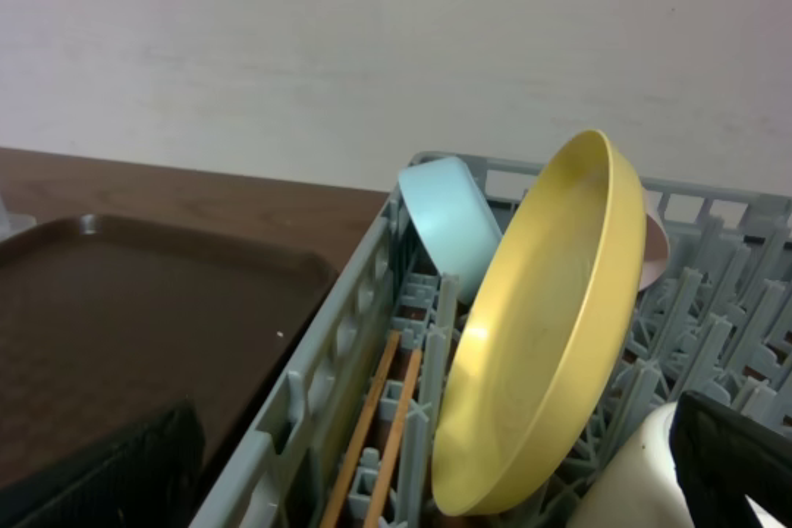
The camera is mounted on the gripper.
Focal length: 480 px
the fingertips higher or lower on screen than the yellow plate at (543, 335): lower
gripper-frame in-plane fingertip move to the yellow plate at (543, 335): 6.4 centimetres to the right and 7.6 centimetres down
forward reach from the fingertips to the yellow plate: 15.3 centimetres
